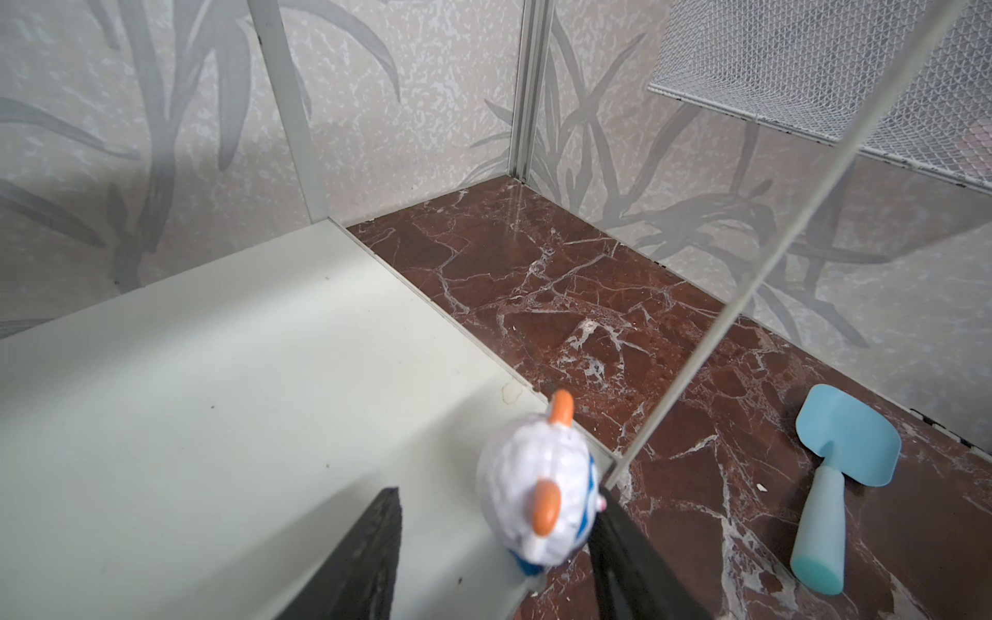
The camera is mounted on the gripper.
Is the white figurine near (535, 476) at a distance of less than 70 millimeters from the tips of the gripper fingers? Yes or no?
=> Yes.
